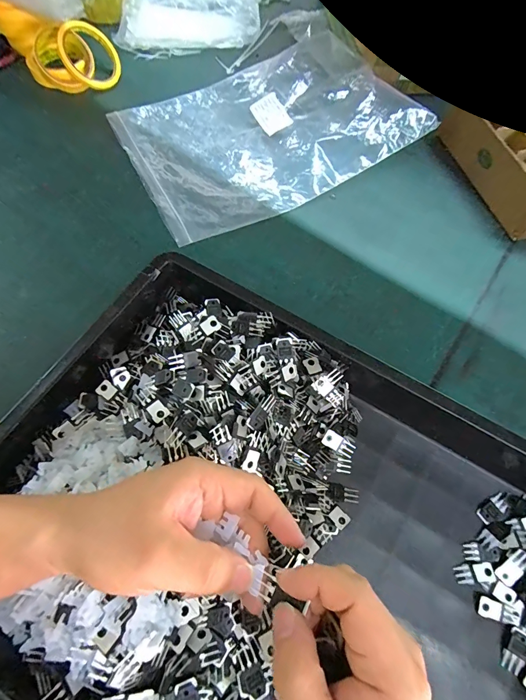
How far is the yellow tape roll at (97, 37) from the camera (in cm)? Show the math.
Edge pixels: (62, 24), (114, 87)
Physical size ≈ 13.6 cm
Size in pixels = √((114 - 62)² + (87 - 24)²) = 82 px
Focal length ≈ 350 px
Depth = focal length × physical size / size in pixels = 350 × 13.6 / 82 = 58.0 cm
